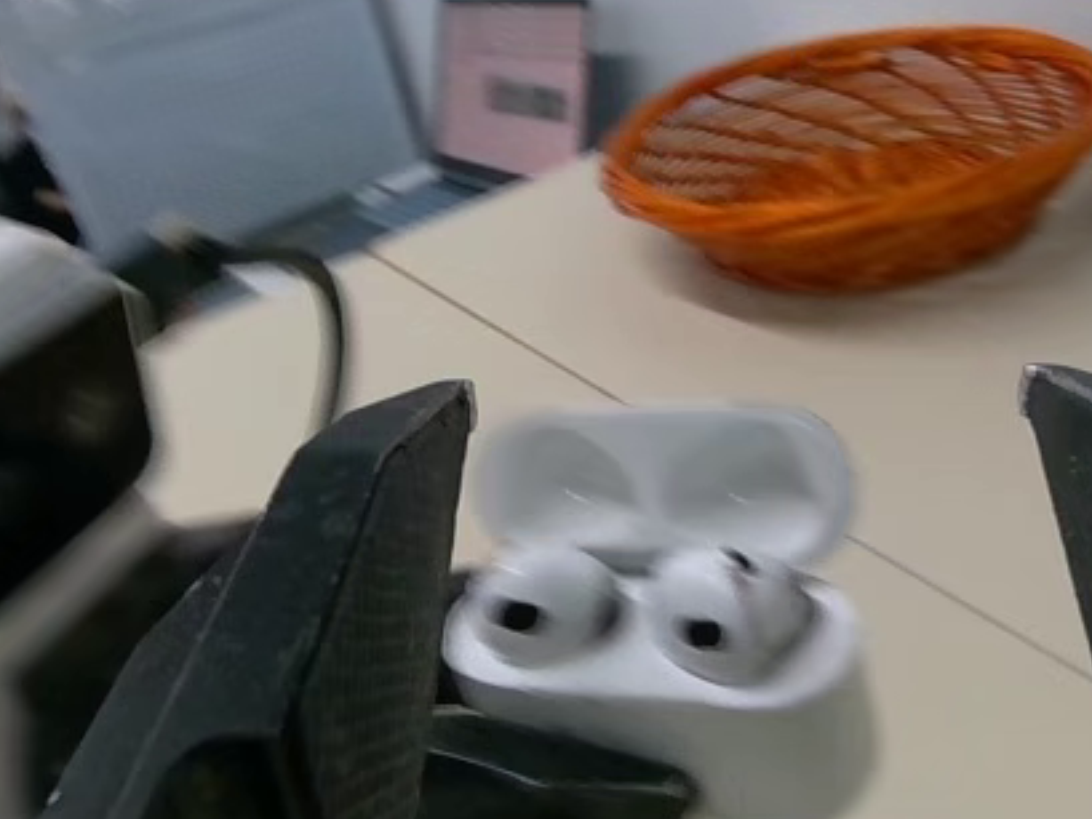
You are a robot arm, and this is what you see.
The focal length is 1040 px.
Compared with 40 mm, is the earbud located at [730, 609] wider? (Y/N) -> N
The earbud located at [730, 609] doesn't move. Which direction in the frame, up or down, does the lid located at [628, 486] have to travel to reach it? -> down
